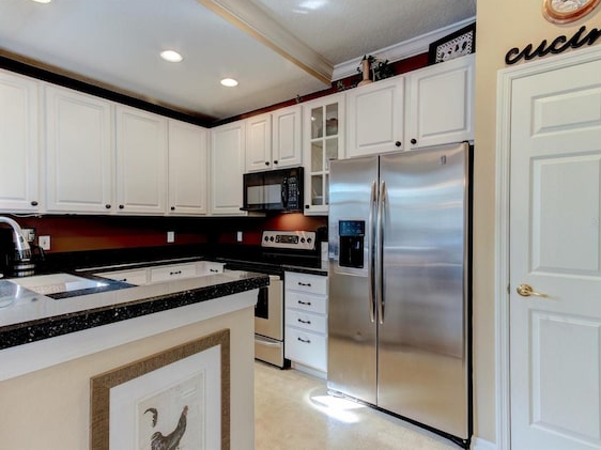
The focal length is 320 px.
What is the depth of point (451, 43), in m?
2.178
